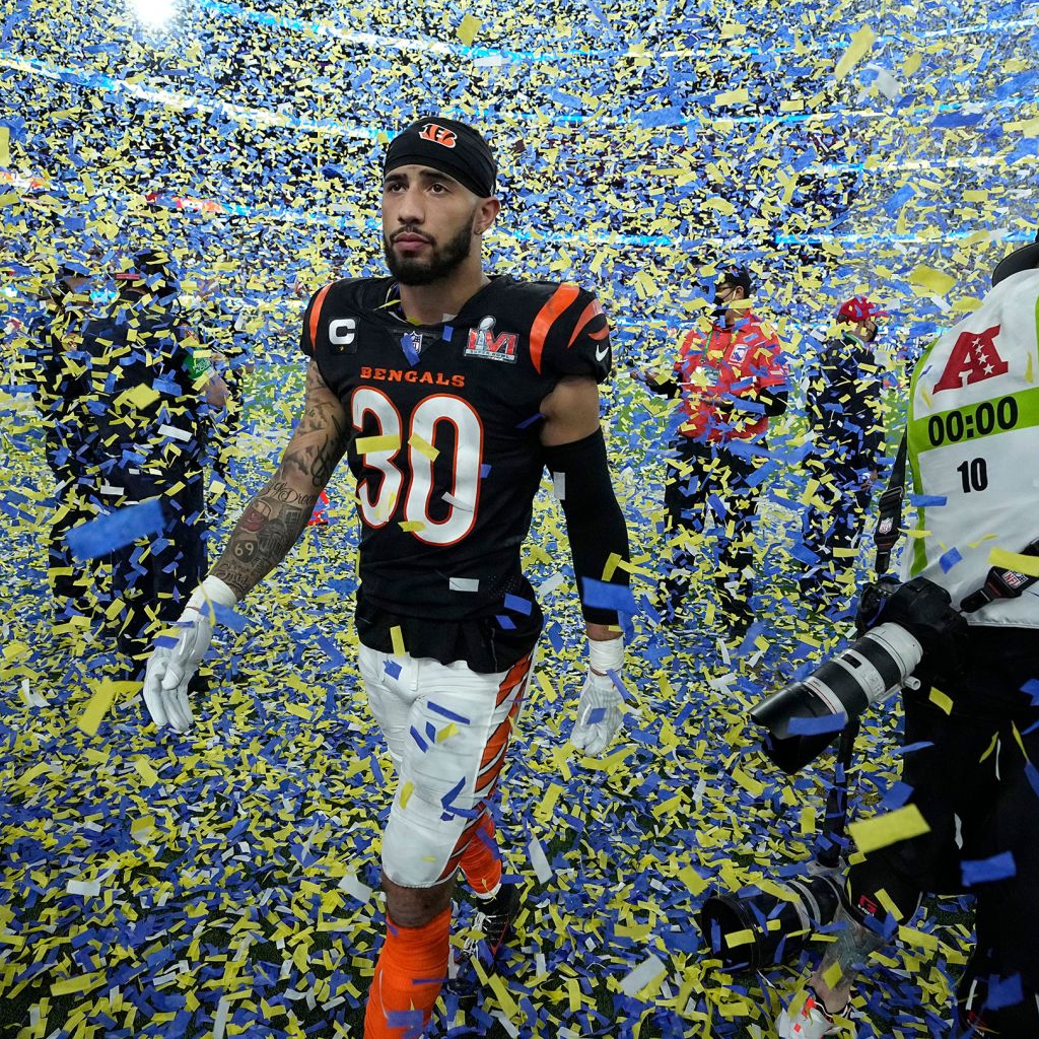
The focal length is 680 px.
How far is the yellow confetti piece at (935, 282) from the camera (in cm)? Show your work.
Edges: (909, 274), (949, 290)
Real size ≈ 16.3 cm
Size in the image = √((949 - 909)² + (290 - 274)²) = 43 px
Distance = focal length × real size / size in the image = 680 × 16.3 / 43 = 257.8 cm
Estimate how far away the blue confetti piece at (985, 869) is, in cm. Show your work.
Edges: (962, 875), (1015, 864)
Real size ≈ 14.2 cm
Size in the image = √((1015 - 962)² + (875 - 864)²) = 54 px
Distance = focal length × real size / size in the image = 680 × 14.2 / 54 = 178.8 cm
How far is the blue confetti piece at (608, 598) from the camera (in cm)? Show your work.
Edges: (583, 591), (634, 602)
Real size ≈ 16.4 cm
Size in the image = √((634 - 583)² + (602 - 591)²) = 52 px
Distance = focal length × real size / size in the image = 680 × 16.4 / 52 = 214.5 cm
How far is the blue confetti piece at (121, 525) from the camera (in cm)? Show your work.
Edges: (69, 548), (163, 510)
Real size ≈ 32.4 cm
Size in the image = √((163 - 69)² + (548 - 510)²) = 101 px
Distance = focal length × real size / size in the image = 680 × 32.4 / 101 = 218.1 cm
